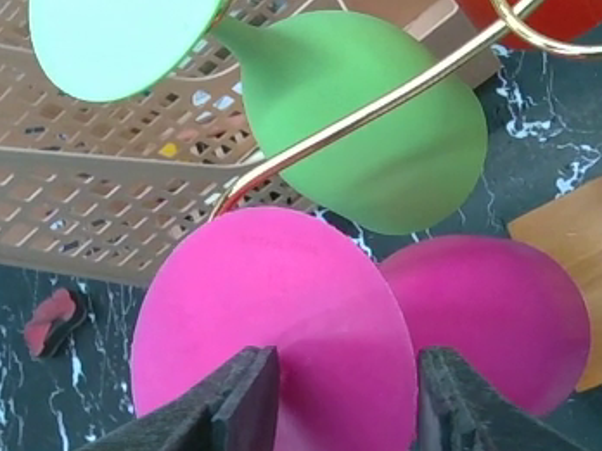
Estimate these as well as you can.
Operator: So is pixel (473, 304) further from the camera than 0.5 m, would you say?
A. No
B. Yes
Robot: A
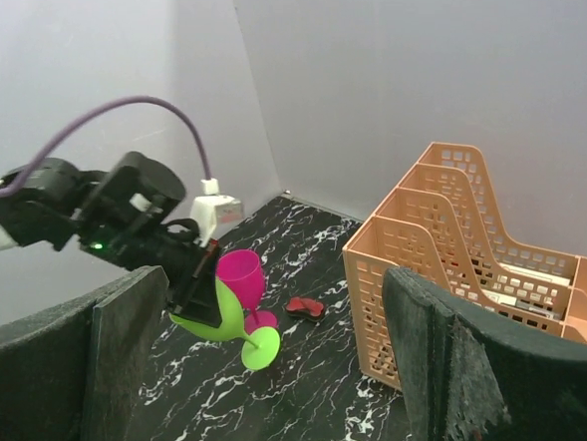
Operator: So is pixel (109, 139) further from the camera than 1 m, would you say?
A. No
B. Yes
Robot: A
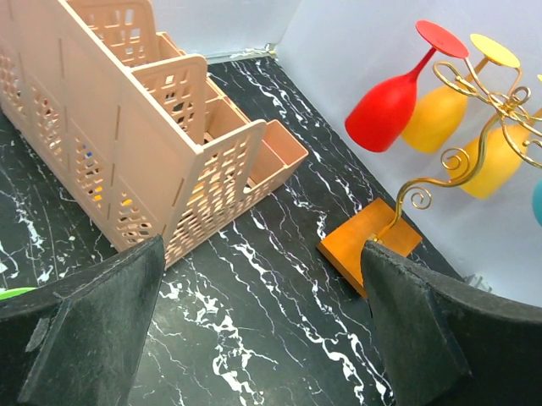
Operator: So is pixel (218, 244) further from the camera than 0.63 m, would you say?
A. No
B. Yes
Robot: A
